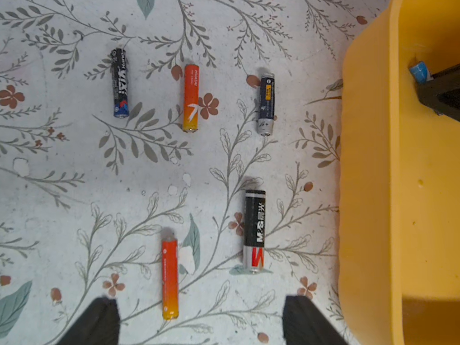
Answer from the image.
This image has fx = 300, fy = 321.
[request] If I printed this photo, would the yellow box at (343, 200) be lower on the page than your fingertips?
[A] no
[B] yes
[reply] [A]
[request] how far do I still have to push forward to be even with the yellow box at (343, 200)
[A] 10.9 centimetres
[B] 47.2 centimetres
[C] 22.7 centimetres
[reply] [A]
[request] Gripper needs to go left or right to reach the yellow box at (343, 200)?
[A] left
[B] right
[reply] [B]
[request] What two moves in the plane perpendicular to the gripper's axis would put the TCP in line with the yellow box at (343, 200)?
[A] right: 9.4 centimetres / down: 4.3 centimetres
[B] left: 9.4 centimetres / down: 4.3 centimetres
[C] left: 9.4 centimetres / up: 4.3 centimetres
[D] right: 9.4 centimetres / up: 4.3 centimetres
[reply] [A]
